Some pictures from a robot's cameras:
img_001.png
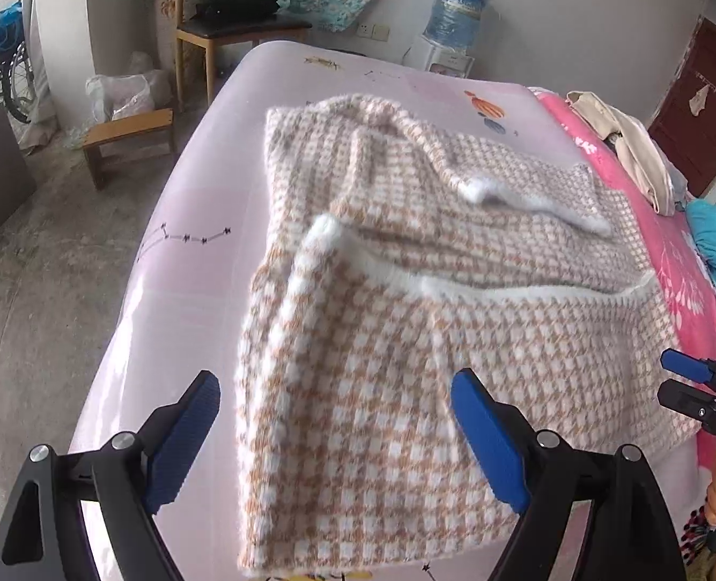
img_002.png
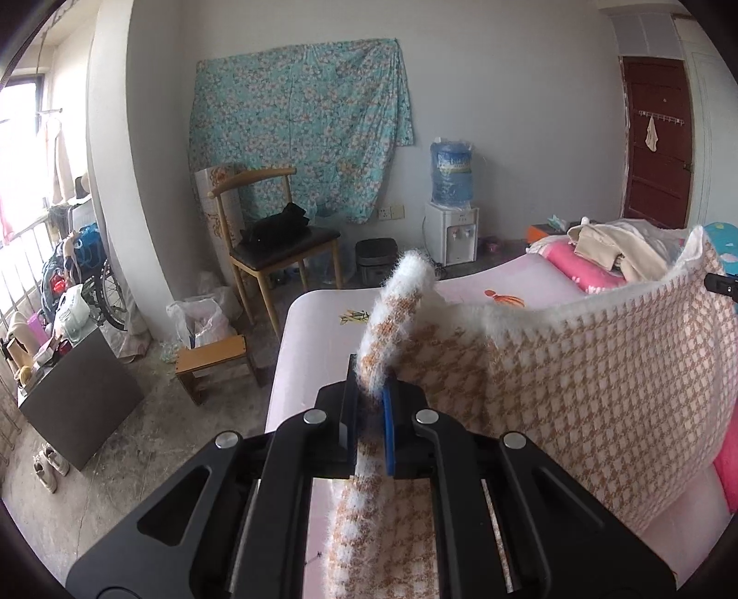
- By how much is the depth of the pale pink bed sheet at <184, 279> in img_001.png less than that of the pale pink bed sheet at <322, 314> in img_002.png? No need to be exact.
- 0.34 m
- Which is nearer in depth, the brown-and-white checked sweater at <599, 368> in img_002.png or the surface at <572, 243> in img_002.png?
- The brown-and-white checked sweater at <599, 368> in img_002.png
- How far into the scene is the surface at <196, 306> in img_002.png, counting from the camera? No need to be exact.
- About 1.14 m
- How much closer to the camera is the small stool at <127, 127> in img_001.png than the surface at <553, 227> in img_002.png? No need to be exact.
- 0.32 m
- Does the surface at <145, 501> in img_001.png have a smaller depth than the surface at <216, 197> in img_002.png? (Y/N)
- Y
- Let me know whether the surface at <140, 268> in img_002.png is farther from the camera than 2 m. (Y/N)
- N
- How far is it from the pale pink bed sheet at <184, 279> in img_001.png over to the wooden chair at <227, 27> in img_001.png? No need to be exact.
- About 1.00 m
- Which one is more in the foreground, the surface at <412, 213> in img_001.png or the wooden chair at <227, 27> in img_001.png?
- The surface at <412, 213> in img_001.png
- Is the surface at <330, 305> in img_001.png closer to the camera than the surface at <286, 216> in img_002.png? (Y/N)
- Y
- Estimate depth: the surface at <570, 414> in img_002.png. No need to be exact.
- About 0.12 m
